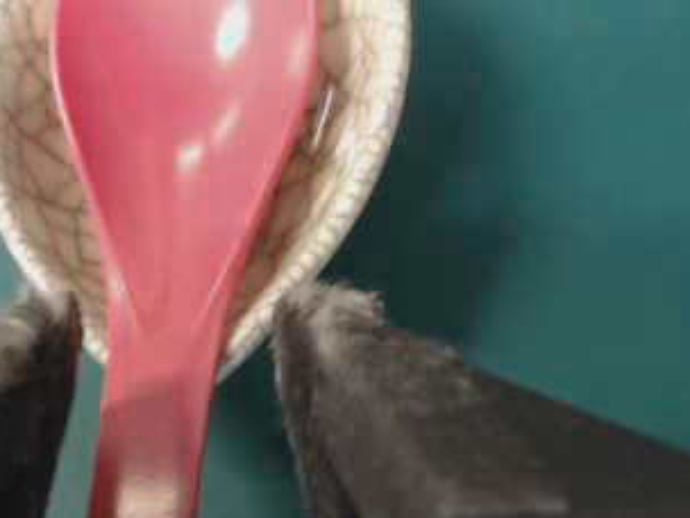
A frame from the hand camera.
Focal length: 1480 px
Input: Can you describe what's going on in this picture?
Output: A pink spoon rests in a cream-coloured dish with a crackled pattern, with its handle extending over the rim towards the bottom of the picture. Two dark, worn-looking gripper fingers reach in from the lower part of the view, one on each side of the handle. The surface behind is a plain teal green.
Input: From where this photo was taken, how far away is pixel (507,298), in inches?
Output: 8.6 inches.
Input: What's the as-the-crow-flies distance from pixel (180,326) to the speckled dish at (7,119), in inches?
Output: 1.9 inches.
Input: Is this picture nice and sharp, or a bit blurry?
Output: It's a bit blurry and soft, with little fine detail.
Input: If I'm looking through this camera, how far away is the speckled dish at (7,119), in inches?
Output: 8.3 inches.
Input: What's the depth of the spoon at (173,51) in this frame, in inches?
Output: 8.5 inches.
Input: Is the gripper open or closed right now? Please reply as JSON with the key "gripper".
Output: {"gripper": "open"}
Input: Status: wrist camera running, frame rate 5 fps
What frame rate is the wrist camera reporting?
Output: The wrist camera is reporting 5 fps.
